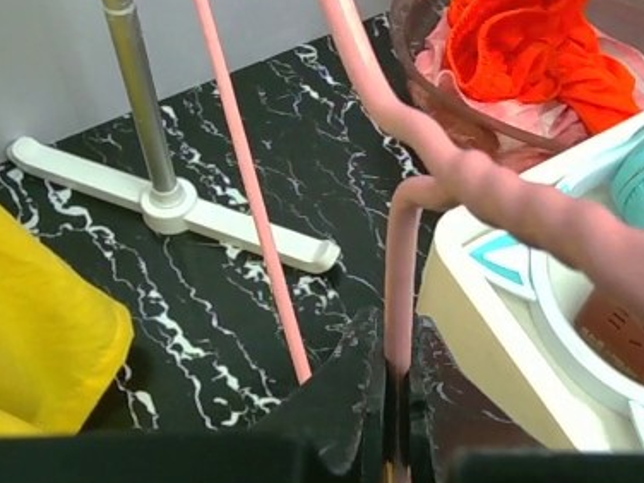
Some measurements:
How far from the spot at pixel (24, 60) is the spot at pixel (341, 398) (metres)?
0.711 metres.
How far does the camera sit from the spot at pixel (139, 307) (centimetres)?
66.7 centimetres.
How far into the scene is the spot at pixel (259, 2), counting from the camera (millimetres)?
815 millimetres.
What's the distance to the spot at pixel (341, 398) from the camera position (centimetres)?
9.2 centimetres.
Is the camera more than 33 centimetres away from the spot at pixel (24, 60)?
Yes.
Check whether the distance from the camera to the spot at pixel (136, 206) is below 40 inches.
Yes.
